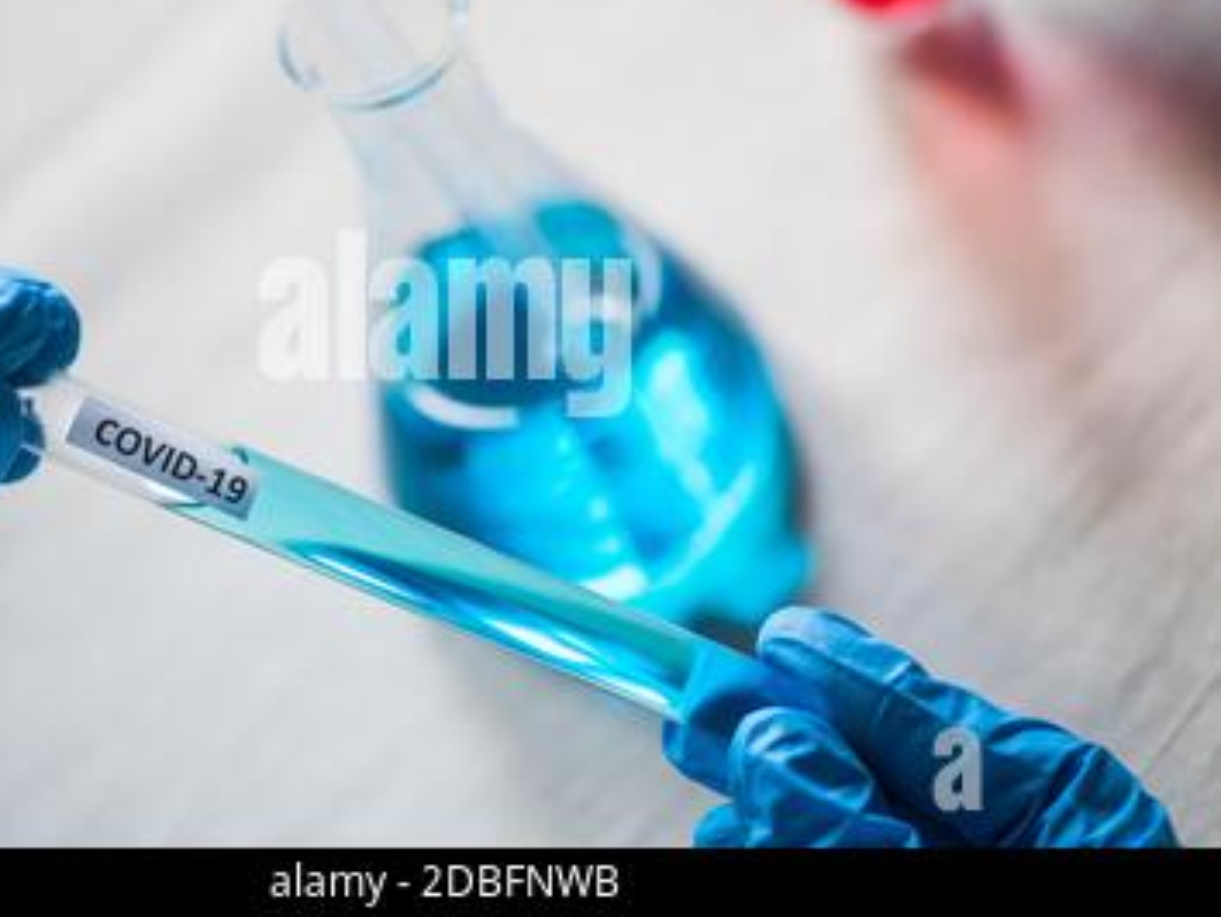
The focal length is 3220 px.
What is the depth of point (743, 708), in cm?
50.9
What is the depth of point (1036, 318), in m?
0.585
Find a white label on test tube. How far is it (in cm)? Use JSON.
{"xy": [163, 456], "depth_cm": 50.2}
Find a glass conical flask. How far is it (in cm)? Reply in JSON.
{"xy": [515, 415], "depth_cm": 55.5}
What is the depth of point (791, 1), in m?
0.653
